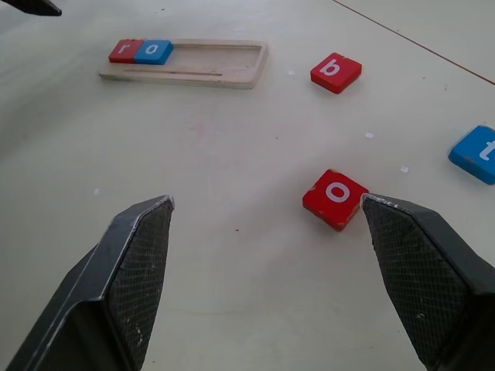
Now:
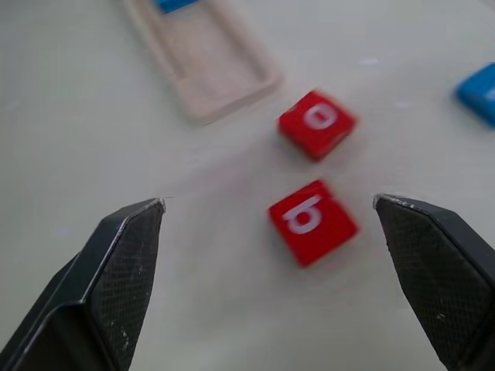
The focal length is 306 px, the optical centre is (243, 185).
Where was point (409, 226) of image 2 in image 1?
on the gripper
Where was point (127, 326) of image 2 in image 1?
on the gripper
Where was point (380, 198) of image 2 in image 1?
on the gripper
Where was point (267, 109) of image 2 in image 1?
[301, 178]
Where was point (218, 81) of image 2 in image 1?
[256, 158]
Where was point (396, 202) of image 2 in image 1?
on the gripper
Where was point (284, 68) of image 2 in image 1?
[310, 141]
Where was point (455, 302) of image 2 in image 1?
on the gripper
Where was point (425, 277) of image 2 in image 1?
on the gripper
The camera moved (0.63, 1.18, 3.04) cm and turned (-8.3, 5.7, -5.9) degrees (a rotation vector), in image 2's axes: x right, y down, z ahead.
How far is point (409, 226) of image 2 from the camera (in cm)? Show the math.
In image 1: it moves with the camera, so can't triangulate
Estimated depth ~ 8.2 cm
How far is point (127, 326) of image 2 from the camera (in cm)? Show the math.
In image 1: it moves with the camera, so can't triangulate
Estimated depth ~ 6.8 cm
